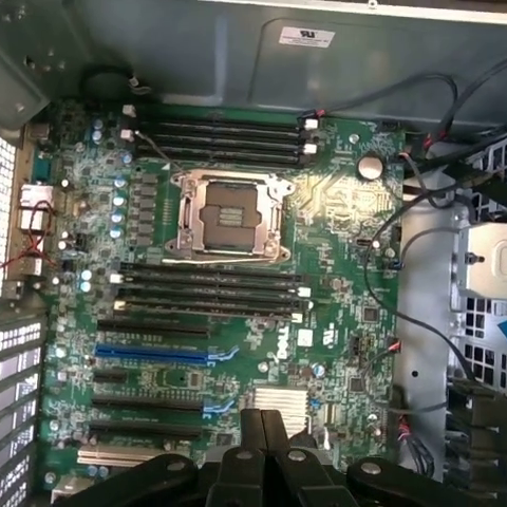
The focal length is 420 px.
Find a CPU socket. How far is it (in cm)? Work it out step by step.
Location: (230, 210)
Edges: (178, 215), (280, 221)
Size in pixels = √((280 − 178)² + (221 − 215)²) = 102 px
Real size ≈ 8.4 cm
Distance from the camera = focal length × real size ÷ size in pixels = 420 × 8.4 ÷ 102 = 34.6 cm
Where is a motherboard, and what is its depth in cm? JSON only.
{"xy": [205, 295], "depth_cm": 33.7}
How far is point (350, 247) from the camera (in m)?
0.343
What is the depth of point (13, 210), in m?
0.308
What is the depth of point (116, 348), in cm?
32.9
